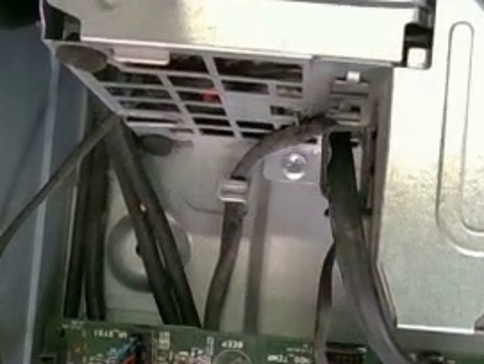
- What is the distance between the camera and the spot at (193, 332) (mm)? No need to be exact.
- 221 mm.
- Can you tell how far the spot at (297, 173) is from the camera (mm)? No need to be exact.
- 237 mm.
- Which is farther away in this picture, the spot at (330, 131) or the spot at (479, 325)?
- The spot at (330, 131).
